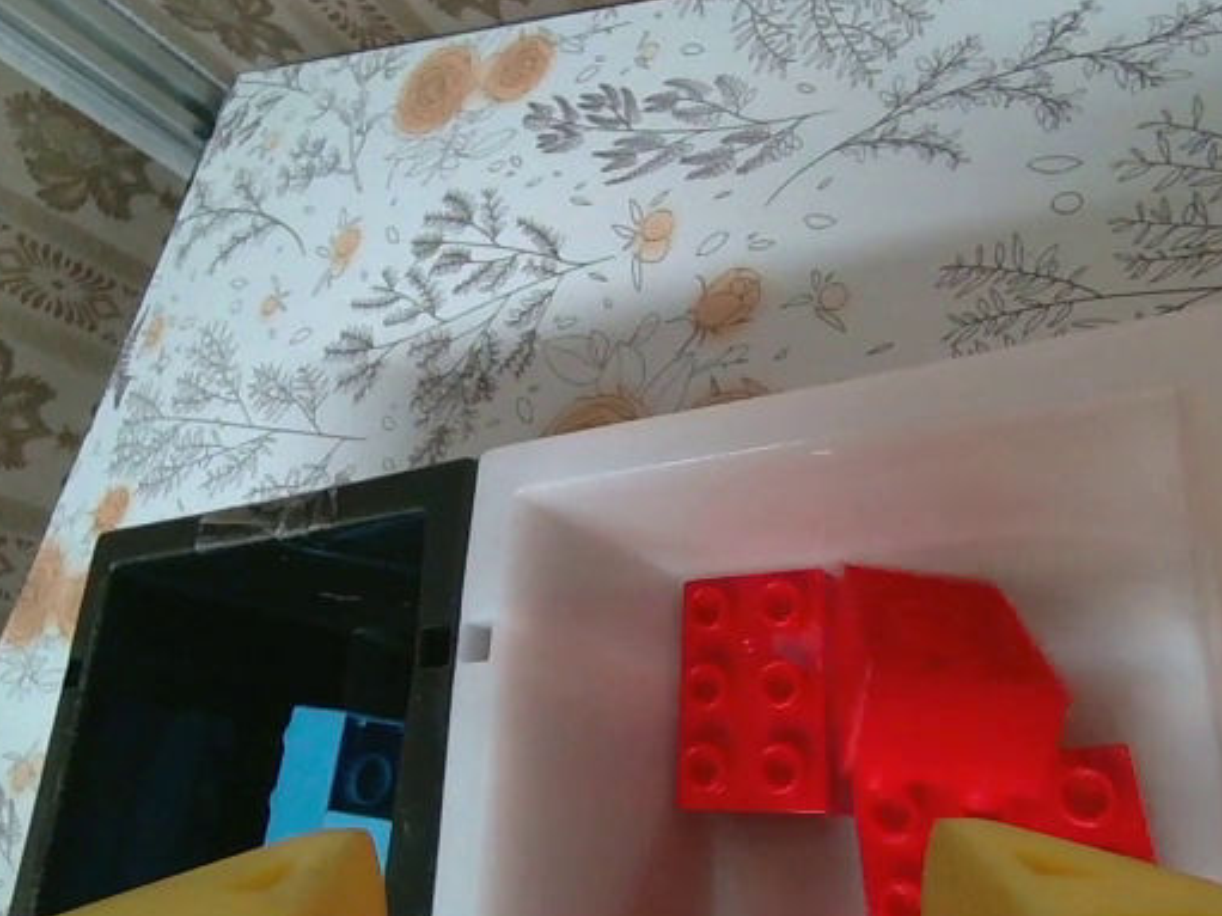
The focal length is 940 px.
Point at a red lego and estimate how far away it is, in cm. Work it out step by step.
Pixel: (754, 630)
Opposite edges: (756, 575), (756, 811)
Size in pixels = 811 - 575 = 236 px
Real size ≈ 4.7 cm
Depth = focal length × real size / size in pixels = 940 × 4.7 / 236 = 18.7 cm
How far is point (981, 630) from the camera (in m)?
0.169
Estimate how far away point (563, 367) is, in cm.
27.2
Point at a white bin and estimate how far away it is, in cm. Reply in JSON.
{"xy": [1108, 474], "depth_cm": 13.6}
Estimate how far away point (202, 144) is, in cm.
48.4
